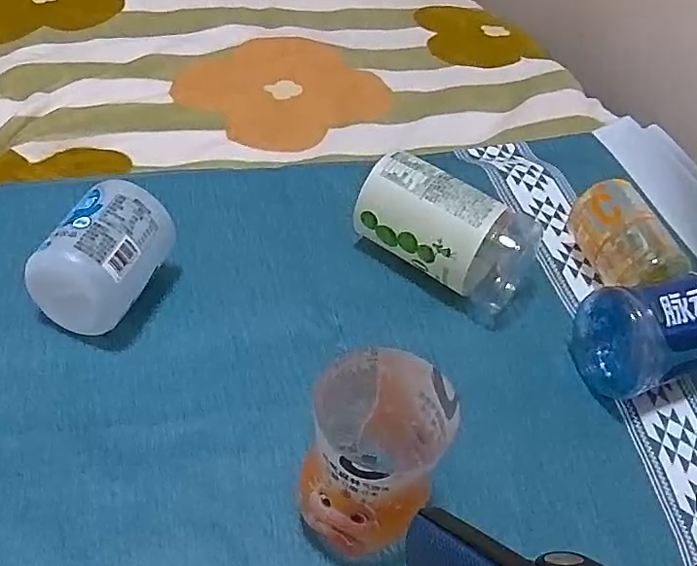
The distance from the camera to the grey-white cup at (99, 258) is 14.3 inches.
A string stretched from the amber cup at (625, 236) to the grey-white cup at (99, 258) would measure 12.7 inches.
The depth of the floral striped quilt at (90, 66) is 37.7 inches.
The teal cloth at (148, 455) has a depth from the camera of 13.8 inches.
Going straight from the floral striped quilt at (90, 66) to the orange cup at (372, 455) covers 34.0 inches.
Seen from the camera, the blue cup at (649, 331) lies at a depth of 14.9 inches.
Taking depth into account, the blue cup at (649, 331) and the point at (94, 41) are 35.6 inches apart.
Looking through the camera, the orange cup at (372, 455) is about 10.6 inches away.
